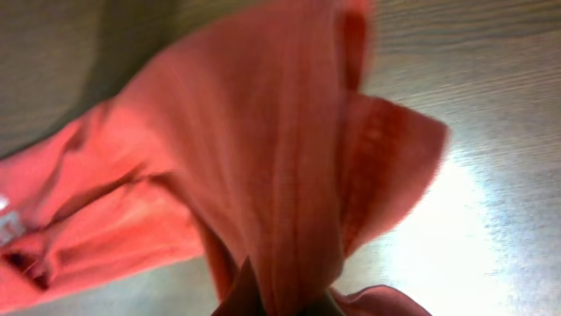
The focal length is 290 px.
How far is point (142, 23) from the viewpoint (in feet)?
0.656

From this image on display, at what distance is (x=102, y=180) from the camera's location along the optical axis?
241 millimetres

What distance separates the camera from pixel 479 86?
19.7 centimetres

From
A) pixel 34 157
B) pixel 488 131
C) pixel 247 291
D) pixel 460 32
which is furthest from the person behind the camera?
pixel 34 157

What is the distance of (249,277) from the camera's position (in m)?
0.070

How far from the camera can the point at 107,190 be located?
244 millimetres

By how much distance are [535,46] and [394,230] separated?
165 mm

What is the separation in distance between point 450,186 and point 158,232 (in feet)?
0.826

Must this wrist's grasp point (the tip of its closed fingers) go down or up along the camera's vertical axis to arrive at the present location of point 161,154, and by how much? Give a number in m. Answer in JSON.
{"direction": "up", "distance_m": 0.037}

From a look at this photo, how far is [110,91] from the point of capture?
221 mm

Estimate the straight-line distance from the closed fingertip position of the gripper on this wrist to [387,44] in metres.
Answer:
0.165

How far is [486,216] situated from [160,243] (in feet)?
0.933

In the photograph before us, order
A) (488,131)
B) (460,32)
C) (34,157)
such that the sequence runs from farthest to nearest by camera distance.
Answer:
1. (34,157)
2. (488,131)
3. (460,32)

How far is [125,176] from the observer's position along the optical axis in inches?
9.42

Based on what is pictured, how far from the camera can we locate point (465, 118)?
0.676 feet

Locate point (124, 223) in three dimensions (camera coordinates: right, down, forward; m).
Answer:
(-0.136, 0.059, 0.250)

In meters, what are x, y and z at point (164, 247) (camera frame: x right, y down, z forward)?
(-0.105, 0.083, 0.261)

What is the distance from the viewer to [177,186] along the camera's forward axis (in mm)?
232

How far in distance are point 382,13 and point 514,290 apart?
10.92 inches

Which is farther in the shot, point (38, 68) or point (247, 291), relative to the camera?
point (38, 68)

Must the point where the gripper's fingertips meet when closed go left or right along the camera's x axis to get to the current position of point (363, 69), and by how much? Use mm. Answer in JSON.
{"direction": "right", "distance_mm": 60}

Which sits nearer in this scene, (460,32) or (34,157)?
(460,32)

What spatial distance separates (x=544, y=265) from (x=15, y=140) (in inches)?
18.78

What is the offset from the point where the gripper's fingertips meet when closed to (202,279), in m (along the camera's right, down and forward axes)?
(-0.078, 0.090, 0.195)

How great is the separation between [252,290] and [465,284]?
286 millimetres

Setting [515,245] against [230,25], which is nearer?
[230,25]

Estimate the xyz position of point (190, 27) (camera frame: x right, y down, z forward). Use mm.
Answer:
(-61, -91, 198)
